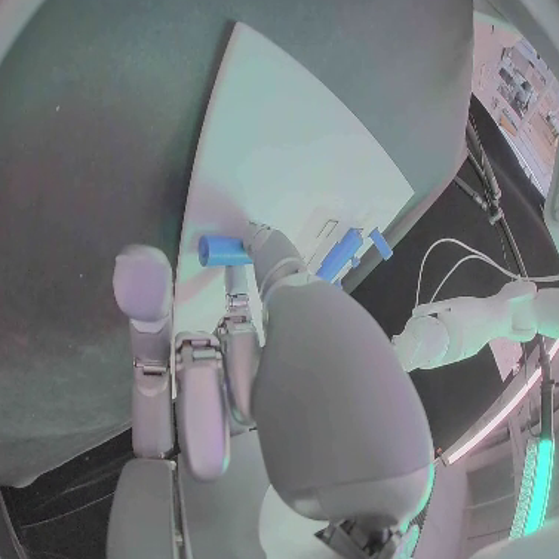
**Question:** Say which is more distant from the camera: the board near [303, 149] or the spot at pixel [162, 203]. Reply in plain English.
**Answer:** Looks like the board near [303, 149].

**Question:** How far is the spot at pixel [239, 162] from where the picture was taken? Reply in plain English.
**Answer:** Maybe 8.8 cm.

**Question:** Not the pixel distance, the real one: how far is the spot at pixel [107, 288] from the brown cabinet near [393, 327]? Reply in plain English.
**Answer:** I don't see a brown cabinet.

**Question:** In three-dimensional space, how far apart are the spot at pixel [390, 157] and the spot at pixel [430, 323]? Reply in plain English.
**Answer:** The distance is about 28.6 cm.

